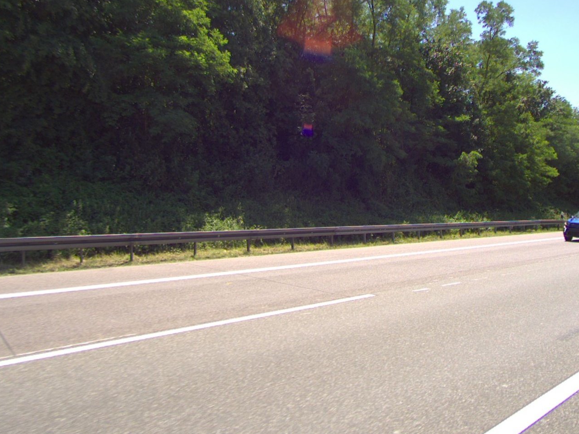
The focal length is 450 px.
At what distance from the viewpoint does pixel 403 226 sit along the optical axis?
20.3 m

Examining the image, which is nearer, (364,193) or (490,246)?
(490,246)

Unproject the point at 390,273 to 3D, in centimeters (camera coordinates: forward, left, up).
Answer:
(1021, -228, -123)

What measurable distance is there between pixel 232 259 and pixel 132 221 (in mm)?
4170

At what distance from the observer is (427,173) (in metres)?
32.2

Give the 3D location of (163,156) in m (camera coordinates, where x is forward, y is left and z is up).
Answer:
(21.00, 5.84, 2.69)

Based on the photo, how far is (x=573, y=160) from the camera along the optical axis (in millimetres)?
46954

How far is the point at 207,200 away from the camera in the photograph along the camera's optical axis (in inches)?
727

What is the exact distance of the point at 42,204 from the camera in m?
14.6

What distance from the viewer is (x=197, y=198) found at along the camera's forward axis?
1823 cm

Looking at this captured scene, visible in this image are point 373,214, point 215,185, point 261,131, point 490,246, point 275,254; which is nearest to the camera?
point 275,254

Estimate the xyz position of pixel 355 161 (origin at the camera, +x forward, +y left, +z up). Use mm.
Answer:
(26812, -3956, 3203)

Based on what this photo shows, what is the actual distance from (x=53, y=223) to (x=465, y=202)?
27648mm

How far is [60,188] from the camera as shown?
15.8 meters

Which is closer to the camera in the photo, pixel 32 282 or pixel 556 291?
pixel 556 291

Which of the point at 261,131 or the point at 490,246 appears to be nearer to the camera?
the point at 490,246

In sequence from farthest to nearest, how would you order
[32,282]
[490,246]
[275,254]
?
[490,246] > [275,254] > [32,282]

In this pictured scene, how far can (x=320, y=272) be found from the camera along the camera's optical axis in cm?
1044

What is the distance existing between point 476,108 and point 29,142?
104 feet

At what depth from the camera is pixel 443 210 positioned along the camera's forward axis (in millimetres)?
29595

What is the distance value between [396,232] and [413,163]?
1119 cm

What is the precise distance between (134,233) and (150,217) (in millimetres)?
1409

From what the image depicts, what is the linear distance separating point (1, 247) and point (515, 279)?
11476mm
